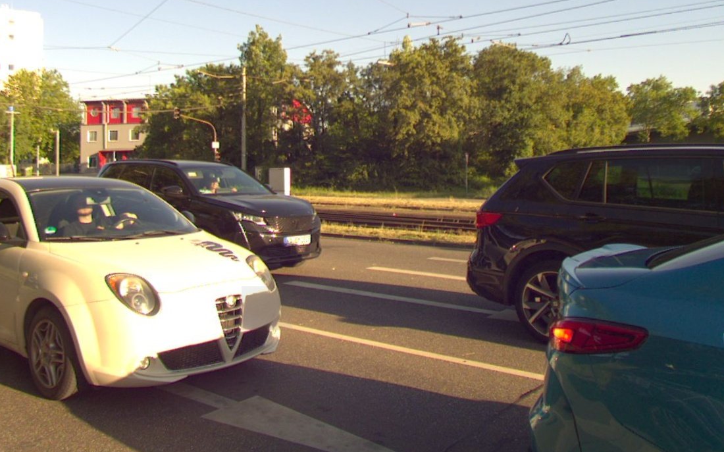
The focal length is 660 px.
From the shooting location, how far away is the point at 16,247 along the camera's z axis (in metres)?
4.56

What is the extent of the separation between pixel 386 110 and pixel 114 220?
46.4 meters

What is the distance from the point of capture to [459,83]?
48.6 m

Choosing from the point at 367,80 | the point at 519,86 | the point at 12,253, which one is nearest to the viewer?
the point at 12,253

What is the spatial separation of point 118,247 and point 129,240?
6.4 inches

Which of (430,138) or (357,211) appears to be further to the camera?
(430,138)

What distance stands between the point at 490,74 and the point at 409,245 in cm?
3992

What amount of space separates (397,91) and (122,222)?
140 feet

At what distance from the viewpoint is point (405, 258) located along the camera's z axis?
11.6 meters

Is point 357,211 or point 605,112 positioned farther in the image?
point 605,112

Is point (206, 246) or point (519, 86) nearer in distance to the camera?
point (206, 246)

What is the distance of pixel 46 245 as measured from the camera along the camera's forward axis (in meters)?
4.40

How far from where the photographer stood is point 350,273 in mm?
9678

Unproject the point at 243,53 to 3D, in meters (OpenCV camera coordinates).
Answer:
(-11.41, -16.05, 61.39)

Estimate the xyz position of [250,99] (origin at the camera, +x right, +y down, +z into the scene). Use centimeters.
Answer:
(-1076, -1190, 6228)

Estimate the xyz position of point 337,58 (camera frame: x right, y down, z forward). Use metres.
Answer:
(-2.05, -14.14, 55.89)

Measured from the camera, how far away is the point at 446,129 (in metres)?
46.0

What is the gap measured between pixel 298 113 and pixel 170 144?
2414 centimetres

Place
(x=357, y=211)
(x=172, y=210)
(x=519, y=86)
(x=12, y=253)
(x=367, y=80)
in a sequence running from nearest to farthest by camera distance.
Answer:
(x=12, y=253), (x=172, y=210), (x=357, y=211), (x=519, y=86), (x=367, y=80)

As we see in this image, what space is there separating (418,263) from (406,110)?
41.1m

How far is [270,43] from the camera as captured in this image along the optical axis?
200 ft

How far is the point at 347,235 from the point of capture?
15.0m

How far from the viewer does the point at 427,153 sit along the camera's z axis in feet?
168
